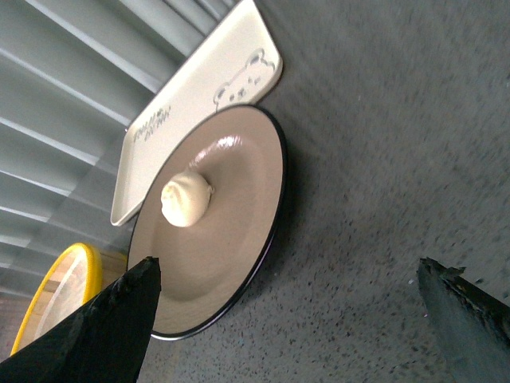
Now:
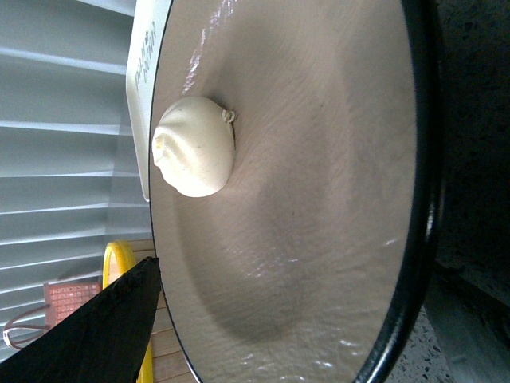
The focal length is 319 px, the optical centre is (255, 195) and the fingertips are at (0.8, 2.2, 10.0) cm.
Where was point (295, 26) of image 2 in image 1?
[256, 166]
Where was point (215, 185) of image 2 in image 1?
[190, 222]
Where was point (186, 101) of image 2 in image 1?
[192, 174]
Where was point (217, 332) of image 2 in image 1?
[164, 299]
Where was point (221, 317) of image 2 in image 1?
[169, 293]
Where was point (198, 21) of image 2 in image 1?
[212, 138]
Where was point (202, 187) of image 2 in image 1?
[183, 220]
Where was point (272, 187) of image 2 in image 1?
[222, 230]
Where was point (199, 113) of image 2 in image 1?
[197, 183]
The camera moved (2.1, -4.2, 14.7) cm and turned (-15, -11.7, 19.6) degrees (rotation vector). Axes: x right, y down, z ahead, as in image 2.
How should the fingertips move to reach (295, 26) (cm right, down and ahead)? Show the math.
Match in image 1: (256, 166)
Lens distortion: small
Without the rotation = (256, 166) rotated by (15, 11.7, -19.6) degrees = (297, 68)
Disparity in y = 68 - 26 = 42 px
Pixels from centre = 68 - 195 = -127 px
Depth = (focal length * move down - pixels from centre * move ahead) / disparity = (319 * (-4.2) - (-127) * 14.7) / 42 = (-1339.8 - (-1866.9)) / 42 = 527.1 / 42 = 12.6 cm
Right of the camera = (x - centre x) * depth / focal length = (295 - 255) * 12.6 / 319 = 1.6 cm
Down from the camera = (y - centre y) * depth / focal length = (26 - 195) * 12.6 / 319 = -6.7 cm
From the fingertips = (right, down, depth) - fingertips = (1.6, -6.7, 12.6) - (0.8, 2.2, 10.0) = (0.8, -8.9, 2.6) cm
Would closing now pinch that exact spot? no
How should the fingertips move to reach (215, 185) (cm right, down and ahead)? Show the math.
Match in image 1: (190, 222)
Lens distortion: small
Without the rotation = (190, 222) rotated by (15, 11.7, -19.6) degrees = (253, 149)
Disparity in x = 253 - 215 = 38 px
Pixels from centre = 253 - 255 = -2 px
Depth = (focal length * move right - pixels from centre * move ahead) / disparity = (319 * 2.1 - (-2) * 14.7) / 38 = (669.9 - (-29.4)) / 38 = 699.3 / 38 = 18.4 cm
Right of the camera = (x - centre x) * depth / focal length = (215 - 255) * 18.4 / 319 = -2.3 cm
Down from the camera = (y - centre y) * depth / focal length = (185 - 195) * 18.4 / 319 = -0.6 cm
From the fingertips = (right, down, depth) - fingertips = (-2.3, -0.6, 18.4) - (0.8, 2.2, 10.0) = (-3.1, -2.8, 8.4) cm
Would closing now pinch that exact spot? no
